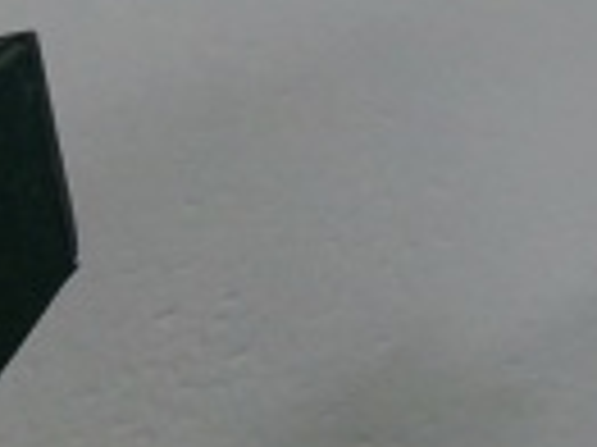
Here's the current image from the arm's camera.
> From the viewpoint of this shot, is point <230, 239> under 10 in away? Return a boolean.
True
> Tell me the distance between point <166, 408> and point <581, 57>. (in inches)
3.7 in
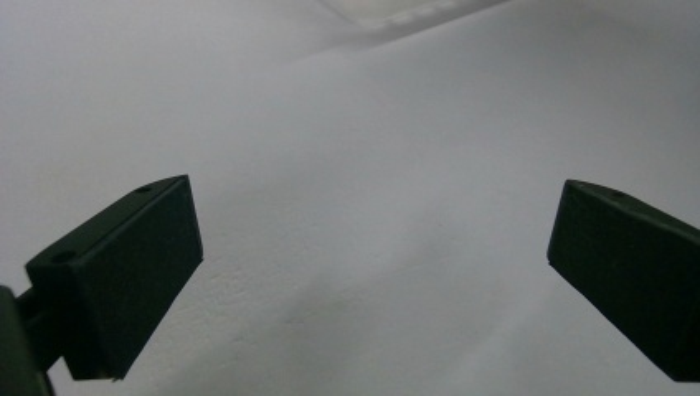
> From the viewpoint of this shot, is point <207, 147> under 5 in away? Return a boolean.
False
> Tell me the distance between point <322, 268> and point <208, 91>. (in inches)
5.1 in
